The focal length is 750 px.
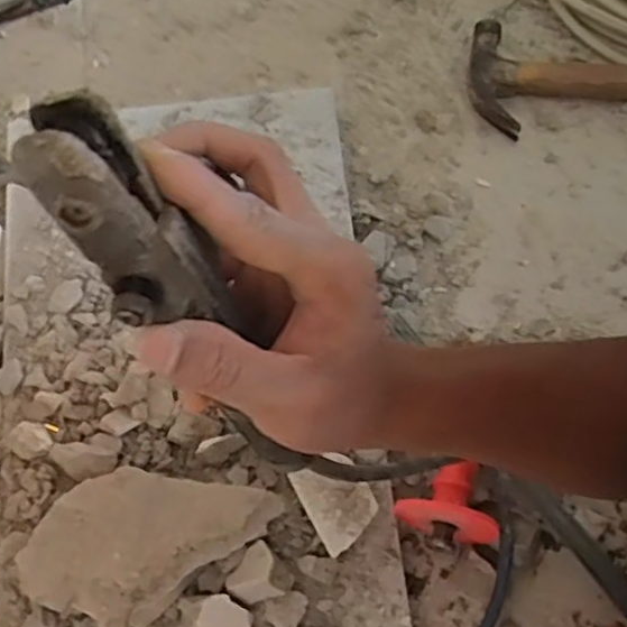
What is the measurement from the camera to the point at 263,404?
252 millimetres

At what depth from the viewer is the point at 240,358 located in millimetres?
251

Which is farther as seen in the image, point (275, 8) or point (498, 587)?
point (275, 8)

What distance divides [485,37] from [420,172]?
0.145m

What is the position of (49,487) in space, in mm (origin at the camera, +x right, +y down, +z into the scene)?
(-195, 129, 562)

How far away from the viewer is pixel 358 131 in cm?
70.6

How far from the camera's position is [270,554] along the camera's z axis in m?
0.542

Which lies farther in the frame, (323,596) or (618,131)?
(618,131)

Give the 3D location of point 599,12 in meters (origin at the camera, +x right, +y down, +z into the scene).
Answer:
(0.267, -0.280, 0.689)

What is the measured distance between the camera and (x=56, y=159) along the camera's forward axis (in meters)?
0.198

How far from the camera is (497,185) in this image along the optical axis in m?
0.673

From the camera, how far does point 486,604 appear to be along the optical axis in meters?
0.566

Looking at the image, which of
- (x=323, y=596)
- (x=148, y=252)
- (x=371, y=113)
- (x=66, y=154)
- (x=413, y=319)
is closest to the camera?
(x=66, y=154)

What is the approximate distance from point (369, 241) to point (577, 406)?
0.335 metres

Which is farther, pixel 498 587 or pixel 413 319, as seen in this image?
pixel 413 319

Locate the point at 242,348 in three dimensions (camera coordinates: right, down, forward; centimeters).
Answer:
(-2.4, 1.2, 25.3)

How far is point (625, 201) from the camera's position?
0.659m

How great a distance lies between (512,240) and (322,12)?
0.973 feet

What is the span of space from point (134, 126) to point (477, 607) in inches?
19.87

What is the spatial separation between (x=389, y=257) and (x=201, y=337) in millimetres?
422

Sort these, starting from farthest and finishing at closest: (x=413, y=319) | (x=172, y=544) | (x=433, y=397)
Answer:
(x=413, y=319)
(x=172, y=544)
(x=433, y=397)

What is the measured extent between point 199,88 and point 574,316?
0.413m

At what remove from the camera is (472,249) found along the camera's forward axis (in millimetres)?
659
